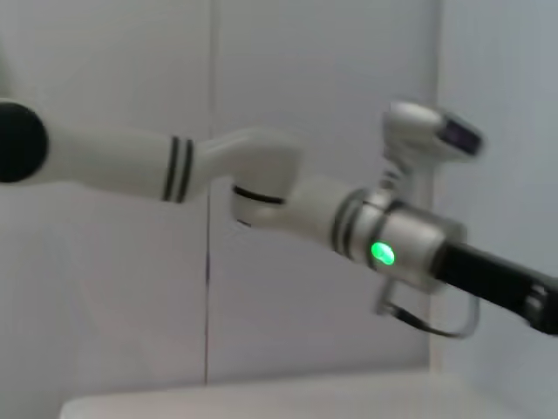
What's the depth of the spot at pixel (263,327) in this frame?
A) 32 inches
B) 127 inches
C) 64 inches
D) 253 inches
A
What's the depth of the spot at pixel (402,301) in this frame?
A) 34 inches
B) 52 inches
A
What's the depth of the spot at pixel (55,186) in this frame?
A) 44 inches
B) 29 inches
B
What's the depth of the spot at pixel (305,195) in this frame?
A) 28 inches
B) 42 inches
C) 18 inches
C
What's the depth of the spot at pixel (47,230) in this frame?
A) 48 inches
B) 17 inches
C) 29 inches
C
